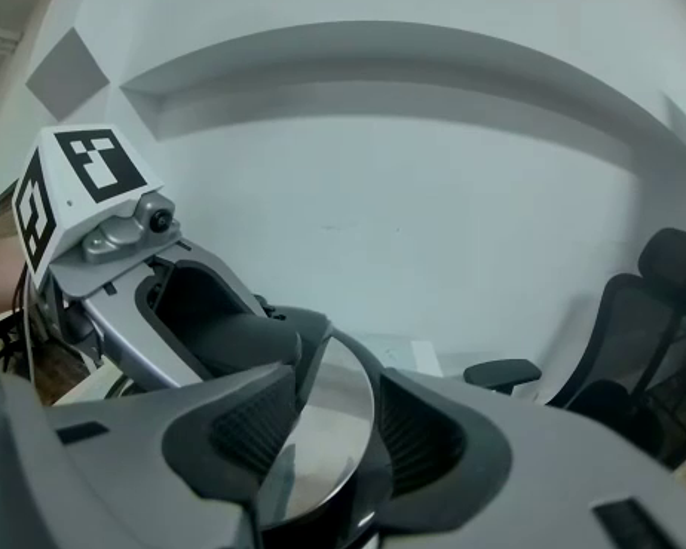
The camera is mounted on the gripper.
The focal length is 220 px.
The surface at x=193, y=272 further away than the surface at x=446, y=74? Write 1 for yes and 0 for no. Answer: 0
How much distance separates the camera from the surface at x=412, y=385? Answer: 8.7 centimeters
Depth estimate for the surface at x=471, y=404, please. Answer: 6.7 centimeters
